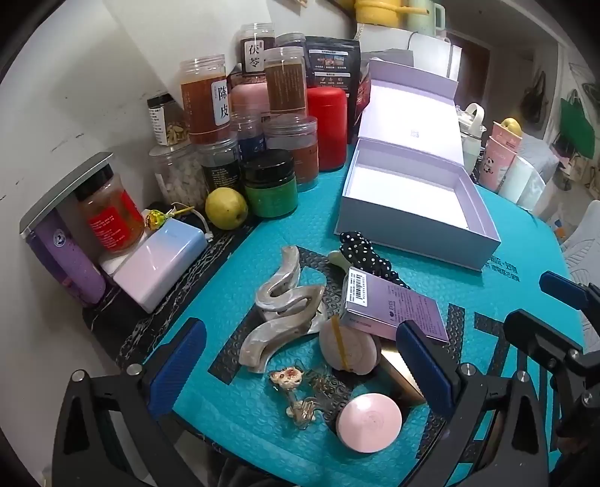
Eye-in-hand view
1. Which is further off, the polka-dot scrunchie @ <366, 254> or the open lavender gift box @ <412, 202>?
the open lavender gift box
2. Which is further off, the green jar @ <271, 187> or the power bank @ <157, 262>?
the green jar
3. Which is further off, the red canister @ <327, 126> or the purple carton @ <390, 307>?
the red canister
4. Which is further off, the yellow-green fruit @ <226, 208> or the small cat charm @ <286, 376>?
the yellow-green fruit
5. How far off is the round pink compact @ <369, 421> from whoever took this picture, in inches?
5 inches
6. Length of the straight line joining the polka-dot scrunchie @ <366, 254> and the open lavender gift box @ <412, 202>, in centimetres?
20 centimetres
